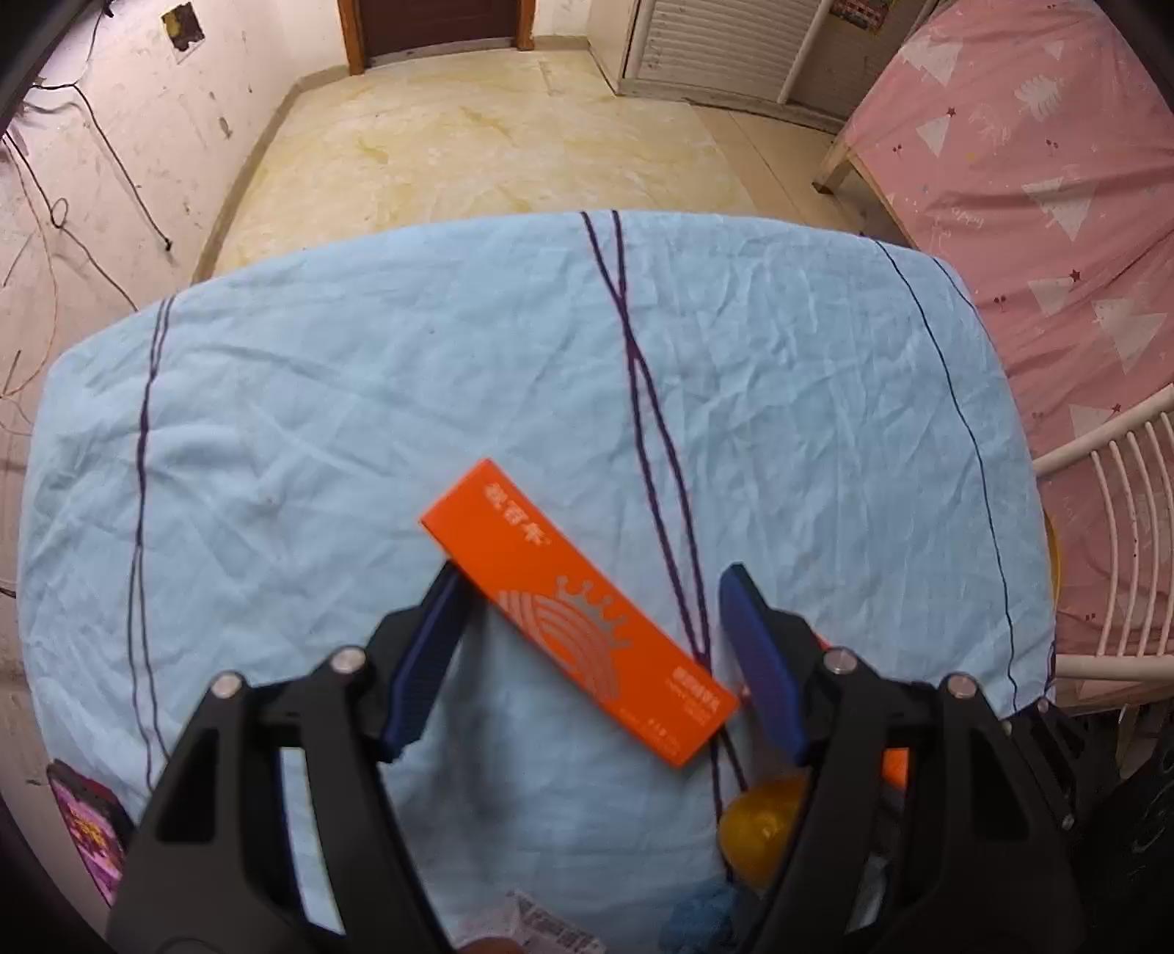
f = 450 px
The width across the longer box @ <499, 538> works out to 1 in.
